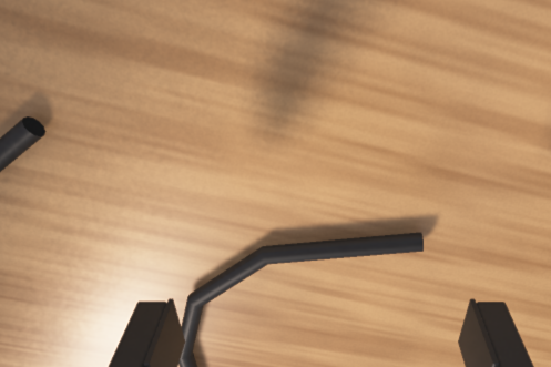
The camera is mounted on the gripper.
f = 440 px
**Question:** what's the forward distance to the point at (300, 100) from the fingertips along the gripper's pointing direction
(Unit: cm) Tell me briefly.
**Answer:** 4.2 centimeters forward.

**Question:** Determine the left-right offset of the point at (300, 100) from the fingertips. (Unit: cm) Tell me briefly.
**Answer:** Should be 0.6 centimeters to the left.

**Question:** Please say distance from gripper finger tip until the point at (317, 175). (Unit: cm) Tell me briefly.
**Answer:** 4.6 centimeters, roughly.

